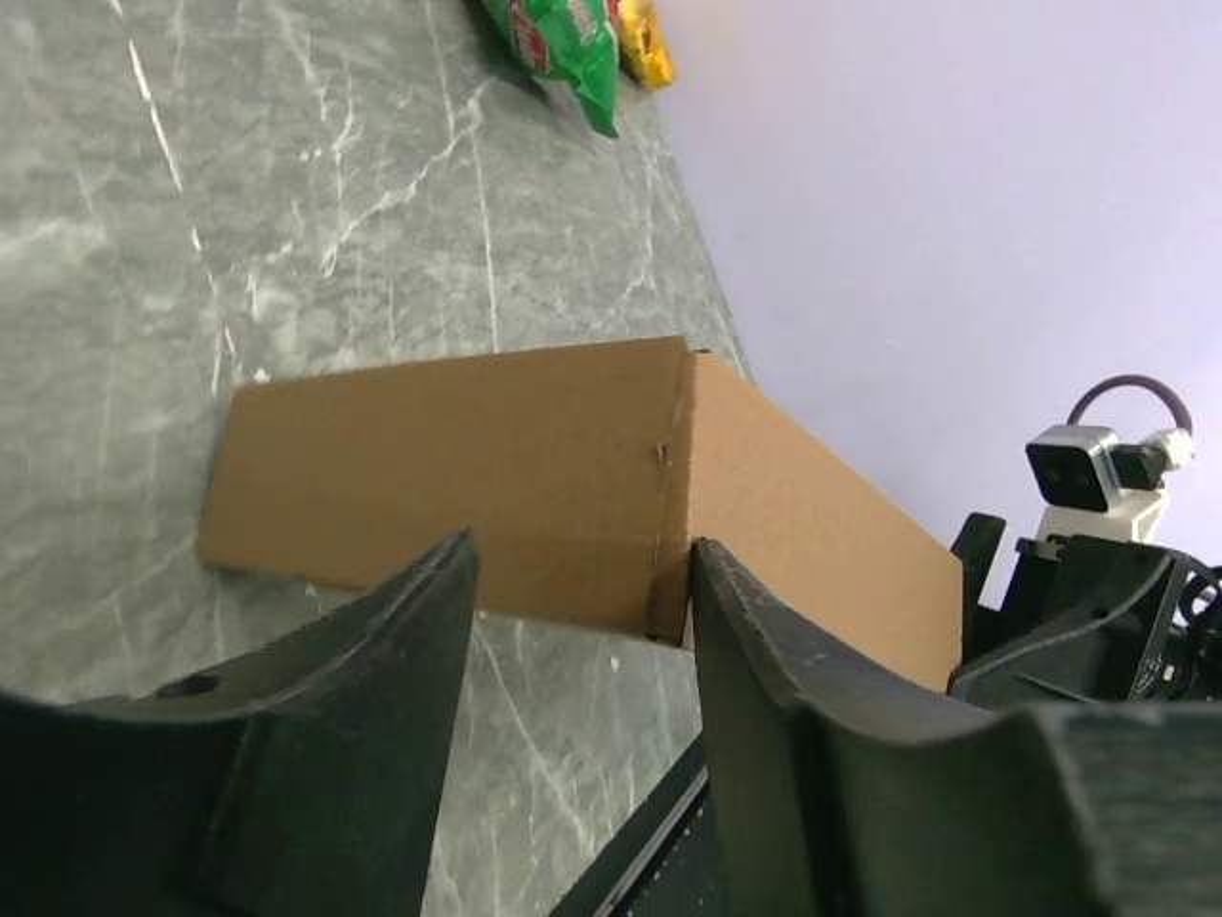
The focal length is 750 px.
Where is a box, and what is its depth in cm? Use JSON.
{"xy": [592, 457], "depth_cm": 16.8}
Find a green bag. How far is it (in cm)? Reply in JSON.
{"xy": [566, 42], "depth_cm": 48.0}
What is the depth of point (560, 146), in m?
0.579
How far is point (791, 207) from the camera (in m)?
0.795
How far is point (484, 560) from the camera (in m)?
0.176
